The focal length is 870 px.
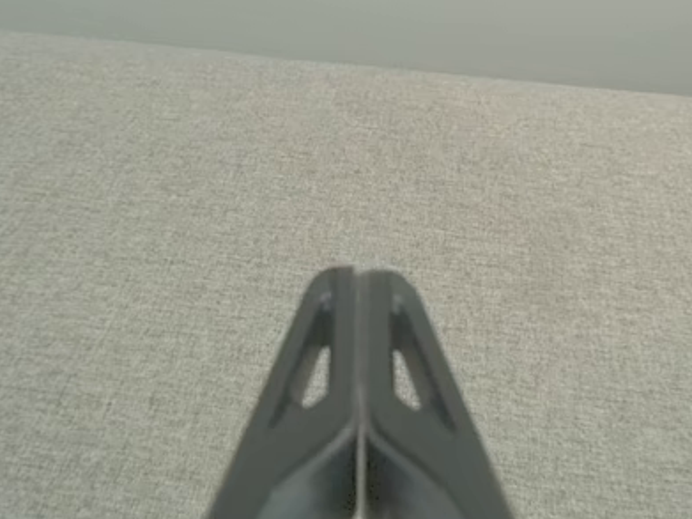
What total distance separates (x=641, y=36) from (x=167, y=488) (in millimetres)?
511

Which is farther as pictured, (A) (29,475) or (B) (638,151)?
(B) (638,151)

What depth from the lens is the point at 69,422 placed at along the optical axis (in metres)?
0.257

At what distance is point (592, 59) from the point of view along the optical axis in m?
0.638

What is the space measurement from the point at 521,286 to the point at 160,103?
194 mm

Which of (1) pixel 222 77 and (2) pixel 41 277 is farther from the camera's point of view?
(1) pixel 222 77

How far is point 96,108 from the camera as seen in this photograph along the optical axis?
0.395 metres

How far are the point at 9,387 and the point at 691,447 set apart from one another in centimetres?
20.7

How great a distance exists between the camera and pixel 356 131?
39.4cm

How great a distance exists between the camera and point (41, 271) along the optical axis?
0.999 feet

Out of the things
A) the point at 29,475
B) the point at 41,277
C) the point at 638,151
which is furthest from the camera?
the point at 638,151

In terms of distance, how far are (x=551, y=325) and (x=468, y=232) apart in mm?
54

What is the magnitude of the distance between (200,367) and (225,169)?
0.112 m

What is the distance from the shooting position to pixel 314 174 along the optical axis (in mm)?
361

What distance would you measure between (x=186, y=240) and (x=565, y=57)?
16.43 inches

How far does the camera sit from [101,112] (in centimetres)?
39.3

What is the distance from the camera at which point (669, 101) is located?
453 mm

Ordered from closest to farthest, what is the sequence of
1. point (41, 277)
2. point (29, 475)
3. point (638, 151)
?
point (29, 475)
point (41, 277)
point (638, 151)

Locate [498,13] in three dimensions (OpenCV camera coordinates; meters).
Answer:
(0.112, -0.181, 0.630)

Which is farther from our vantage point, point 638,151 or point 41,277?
point 638,151

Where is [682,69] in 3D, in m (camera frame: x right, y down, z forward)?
(0.246, -0.138, 0.630)

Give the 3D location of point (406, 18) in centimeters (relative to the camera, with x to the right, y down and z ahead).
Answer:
(4.6, -18.1, 64.7)

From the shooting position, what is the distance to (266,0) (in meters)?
0.664
